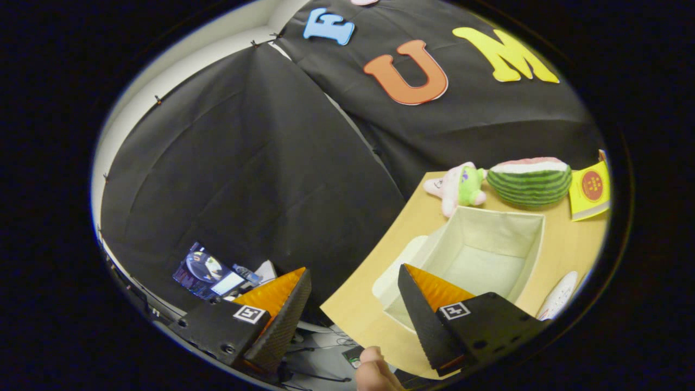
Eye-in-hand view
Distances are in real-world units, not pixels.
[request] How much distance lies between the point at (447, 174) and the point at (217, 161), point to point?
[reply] approximately 39.4 inches
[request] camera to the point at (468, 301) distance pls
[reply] approximately 2.4 inches
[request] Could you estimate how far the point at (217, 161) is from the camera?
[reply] approximately 25.4 inches
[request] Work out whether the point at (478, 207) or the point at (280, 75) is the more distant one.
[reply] the point at (280, 75)
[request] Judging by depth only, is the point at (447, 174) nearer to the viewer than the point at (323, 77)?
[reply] yes
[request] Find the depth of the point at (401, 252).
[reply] approximately 19.9 inches
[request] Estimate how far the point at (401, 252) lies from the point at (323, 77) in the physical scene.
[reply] approximately 37.8 inches
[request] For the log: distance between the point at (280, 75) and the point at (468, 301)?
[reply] approximately 42.8 inches
